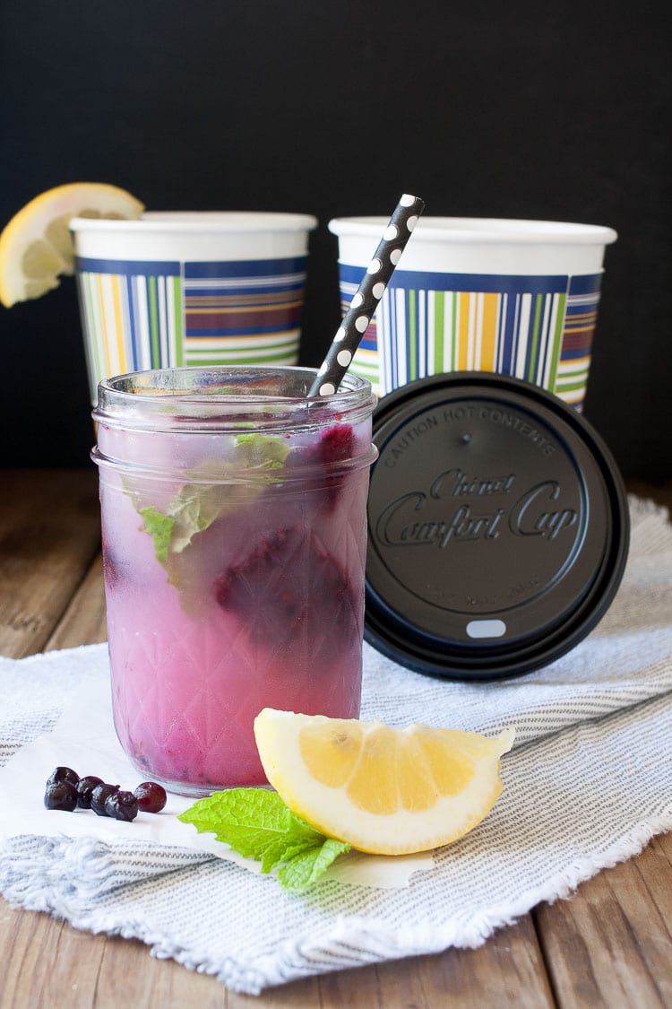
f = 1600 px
**Question:** how far away is the striped paper cup at pixel [480, 300] from the camera in this shot
**Answer:** 51.1 centimeters

**Question:** hey which is further back, the lemon slice at pixel [381, 778] or the point at [493, 313]
**Answer:** The point at [493, 313]

**Question:** Is the black plastic coffee lid further away from the camera than the mint leaf sprig on napkin? Yes or no?
**Answer:** Yes

**Question:** Estimate the distance from the camera to the black and white polka dot straw at pixel [366, 296].
**Answer:** 41.5 centimeters

**Question:** Could you check if the glass mason jar with drink at pixel [228, 560] is closer to the camera than 90 centimeters? Yes or no?
**Answer:** Yes

**Question:** how far is the point at [343, 517] from the black plastic coffee lid at pixel [488, 526] in real life
**Answer:** 9.2 centimeters

**Question:** What's the depth of the point at [614, 734] in this frame?
**Answer:** 44.0 centimeters

